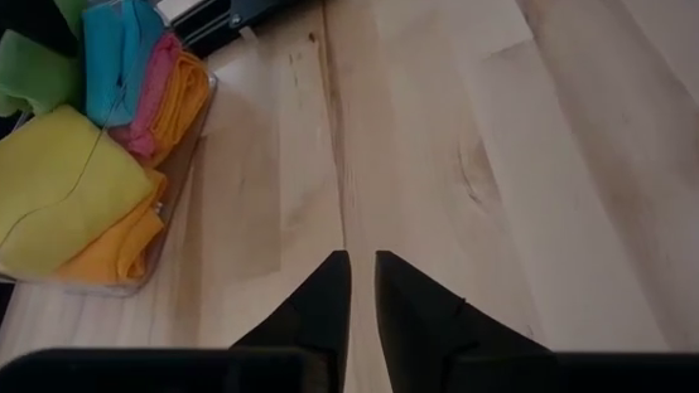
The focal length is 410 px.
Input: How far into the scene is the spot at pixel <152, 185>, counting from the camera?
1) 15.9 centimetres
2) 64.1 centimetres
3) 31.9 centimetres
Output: 3
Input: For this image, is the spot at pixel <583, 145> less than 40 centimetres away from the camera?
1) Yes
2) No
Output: 1
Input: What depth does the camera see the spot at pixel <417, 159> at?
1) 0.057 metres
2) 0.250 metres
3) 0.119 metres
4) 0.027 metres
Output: 2
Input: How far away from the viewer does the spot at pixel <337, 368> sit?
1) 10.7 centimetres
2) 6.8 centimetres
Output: 2
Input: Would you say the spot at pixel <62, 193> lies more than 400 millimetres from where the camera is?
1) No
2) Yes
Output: 1
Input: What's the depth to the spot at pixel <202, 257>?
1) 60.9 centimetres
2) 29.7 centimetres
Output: 2
